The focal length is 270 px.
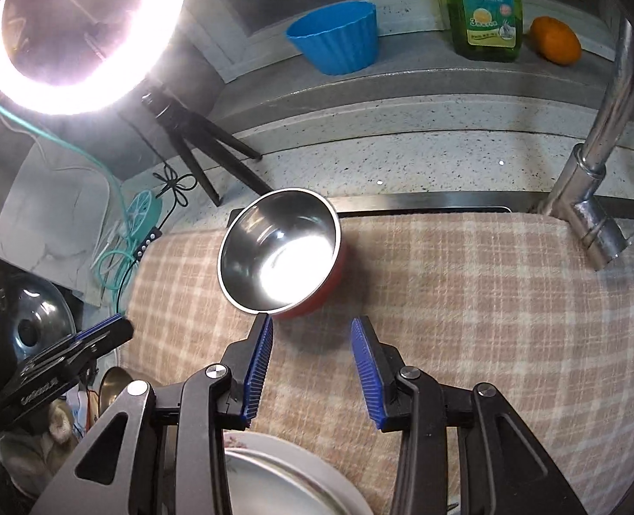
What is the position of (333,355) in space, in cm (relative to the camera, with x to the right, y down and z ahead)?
(1.4, 8.1, 21.0)

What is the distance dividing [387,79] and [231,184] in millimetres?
273

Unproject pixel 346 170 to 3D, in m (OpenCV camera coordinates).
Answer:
(0.036, -0.108, 0.315)

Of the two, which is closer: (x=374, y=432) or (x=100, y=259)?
(x=374, y=432)

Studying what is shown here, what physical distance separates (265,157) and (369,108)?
178 millimetres

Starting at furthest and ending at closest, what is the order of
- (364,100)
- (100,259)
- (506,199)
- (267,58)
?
(100,259) → (267,58) → (364,100) → (506,199)

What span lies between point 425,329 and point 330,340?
7.9 cm

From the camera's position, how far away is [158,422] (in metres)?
0.06

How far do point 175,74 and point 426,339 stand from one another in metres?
0.45

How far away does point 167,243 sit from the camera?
14.13 inches

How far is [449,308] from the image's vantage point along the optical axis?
189 millimetres

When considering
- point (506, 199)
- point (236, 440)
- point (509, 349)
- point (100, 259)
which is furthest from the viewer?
point (100, 259)

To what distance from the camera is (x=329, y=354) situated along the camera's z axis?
0.21 meters

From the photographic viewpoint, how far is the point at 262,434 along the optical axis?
18.0 centimetres

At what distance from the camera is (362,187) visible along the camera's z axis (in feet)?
0.97

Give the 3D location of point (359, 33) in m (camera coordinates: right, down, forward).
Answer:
(0.047, -0.233, 0.202)

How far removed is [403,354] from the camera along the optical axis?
7.45 inches

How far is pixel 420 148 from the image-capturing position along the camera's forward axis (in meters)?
0.28

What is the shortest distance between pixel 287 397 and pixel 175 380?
0.16 metres

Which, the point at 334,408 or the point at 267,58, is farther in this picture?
the point at 267,58

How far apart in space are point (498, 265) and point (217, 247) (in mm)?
302

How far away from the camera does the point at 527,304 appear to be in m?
0.16

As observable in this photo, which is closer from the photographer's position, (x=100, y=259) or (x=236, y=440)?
(x=236, y=440)
